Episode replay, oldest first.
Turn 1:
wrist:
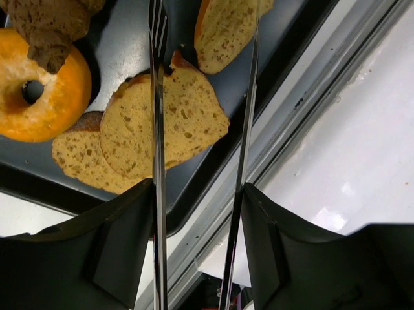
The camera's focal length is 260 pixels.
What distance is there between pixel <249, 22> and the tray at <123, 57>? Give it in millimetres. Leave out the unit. 114
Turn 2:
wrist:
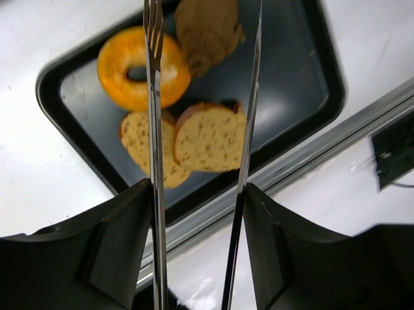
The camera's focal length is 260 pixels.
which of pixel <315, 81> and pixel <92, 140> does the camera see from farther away pixel <315, 81>
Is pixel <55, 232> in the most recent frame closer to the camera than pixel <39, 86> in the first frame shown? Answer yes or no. yes
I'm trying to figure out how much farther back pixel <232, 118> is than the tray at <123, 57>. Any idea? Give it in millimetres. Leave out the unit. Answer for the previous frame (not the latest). 40
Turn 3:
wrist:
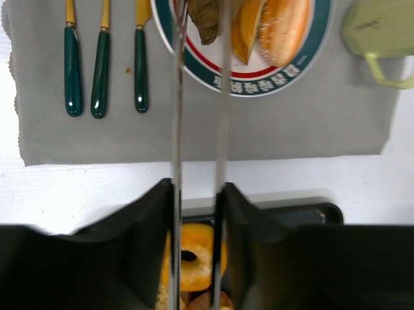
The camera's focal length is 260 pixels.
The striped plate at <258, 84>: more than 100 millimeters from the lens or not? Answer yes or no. yes
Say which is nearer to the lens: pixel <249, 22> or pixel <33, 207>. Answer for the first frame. pixel <249, 22>
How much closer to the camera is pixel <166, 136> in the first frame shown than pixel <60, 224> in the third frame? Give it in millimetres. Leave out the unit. 60
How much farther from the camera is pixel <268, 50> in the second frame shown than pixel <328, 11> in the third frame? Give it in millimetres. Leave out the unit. 47
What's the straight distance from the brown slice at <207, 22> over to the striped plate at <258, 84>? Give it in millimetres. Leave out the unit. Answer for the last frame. 86
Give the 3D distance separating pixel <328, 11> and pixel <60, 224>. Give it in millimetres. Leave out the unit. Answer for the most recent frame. 384
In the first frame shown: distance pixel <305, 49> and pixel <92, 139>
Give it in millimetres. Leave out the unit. 208
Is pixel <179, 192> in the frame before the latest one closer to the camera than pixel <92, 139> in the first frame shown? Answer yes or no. no
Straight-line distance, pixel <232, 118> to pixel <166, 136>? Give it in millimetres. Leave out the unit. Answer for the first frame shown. 79
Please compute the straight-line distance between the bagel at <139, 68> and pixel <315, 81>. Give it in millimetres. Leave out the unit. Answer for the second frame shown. 244
